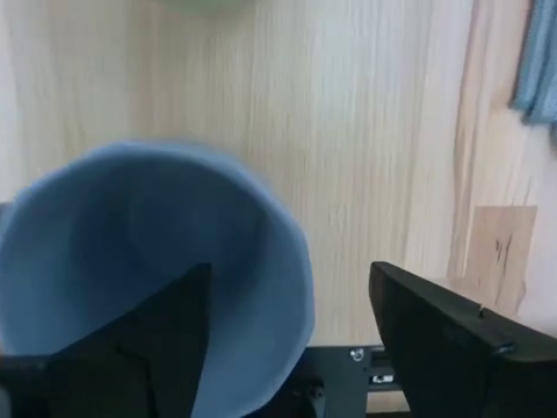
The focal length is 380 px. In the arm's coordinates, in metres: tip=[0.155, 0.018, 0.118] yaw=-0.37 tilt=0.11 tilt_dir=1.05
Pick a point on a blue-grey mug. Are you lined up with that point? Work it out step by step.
Blue-grey mug: at (134, 261)
Where the gripper would land: (272, 203)
Error right in the image ≈ -0.070 m
Error up in the image ≈ -0.026 m
Image right, in the arm's axes = (cos(yaw), sin(yaw)) = (cos(-0.37), sin(-0.37)) = (0.932, -0.362)
Image up, in the arm's axes = (-sin(yaw), cos(yaw)) = (0.362, 0.932)
Move = error right * image right + error up * image up = -0.070 * (0.932, -0.362) + (-0.026) * (0.362, 0.932) = (-0.075, 0.001) m
New position = tip + move = (0.155, 0.018) + (-0.075, 0.001) = (0.080, 0.019) m
Distance to move = sqrt((-0.075)^2 + 0.001^2) = 0.075 m
Lined up (within 0.02 m)? 0.075 >= 0.02, so no
